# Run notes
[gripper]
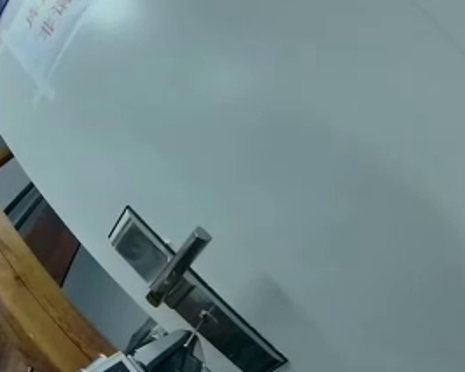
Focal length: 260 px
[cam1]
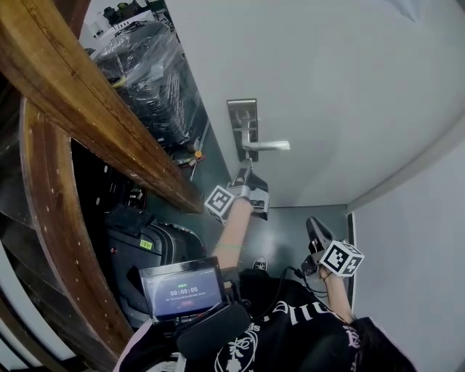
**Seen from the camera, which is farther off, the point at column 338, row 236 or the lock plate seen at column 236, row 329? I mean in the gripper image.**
That's the lock plate seen at column 236, row 329.

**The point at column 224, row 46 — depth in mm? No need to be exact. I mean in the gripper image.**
It's 338 mm away.

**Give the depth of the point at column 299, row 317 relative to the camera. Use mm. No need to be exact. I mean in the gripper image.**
Depth: 328 mm.

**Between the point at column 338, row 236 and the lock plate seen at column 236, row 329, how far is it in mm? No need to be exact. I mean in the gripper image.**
Roughly 207 mm.

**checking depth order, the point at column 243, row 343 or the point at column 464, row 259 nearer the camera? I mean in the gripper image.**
Pretty sure it's the point at column 464, row 259.

